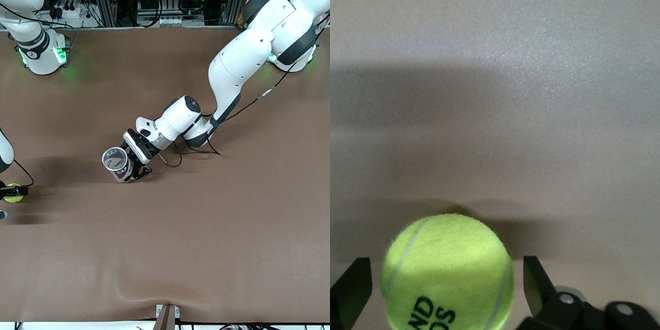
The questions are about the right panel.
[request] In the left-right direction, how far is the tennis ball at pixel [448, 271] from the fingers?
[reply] Right: 0.1 inches
